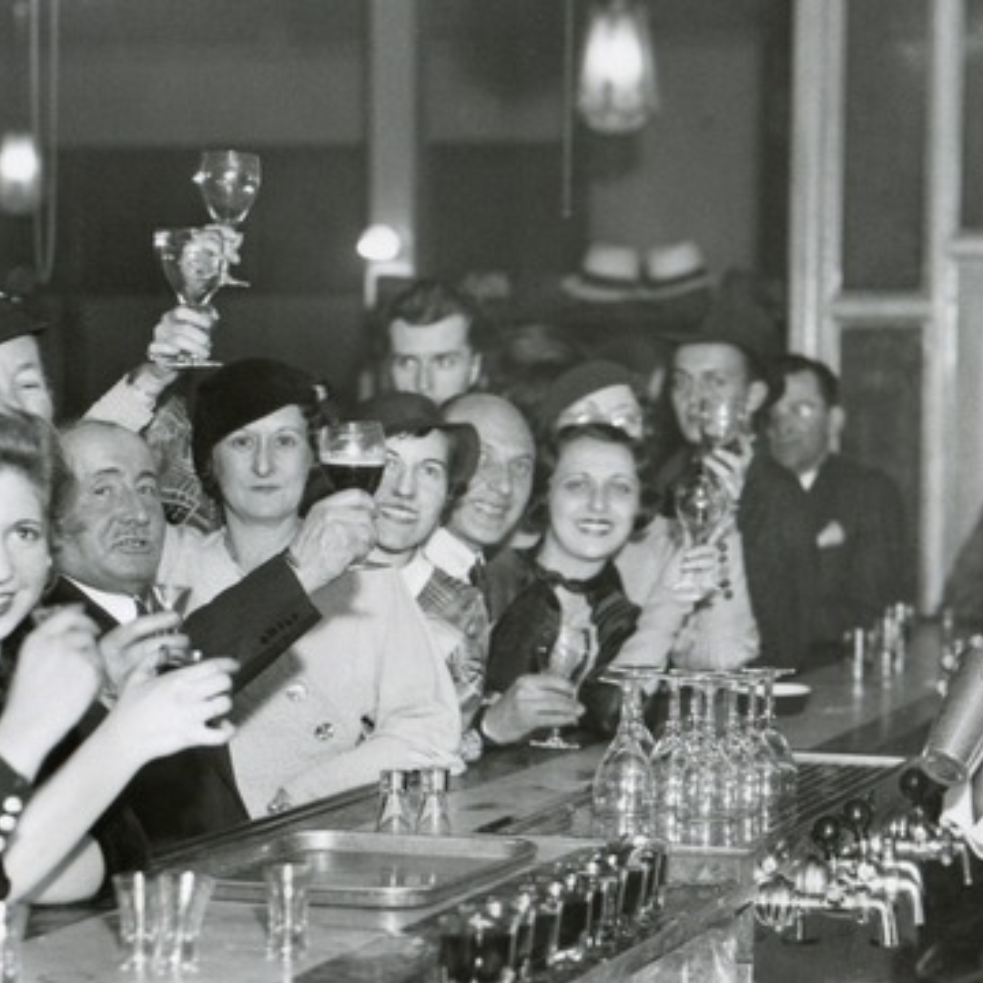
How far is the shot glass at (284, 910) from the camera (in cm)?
296.9
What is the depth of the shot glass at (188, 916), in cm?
287.5
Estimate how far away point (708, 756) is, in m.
4.172
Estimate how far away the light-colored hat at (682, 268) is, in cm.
1189.1
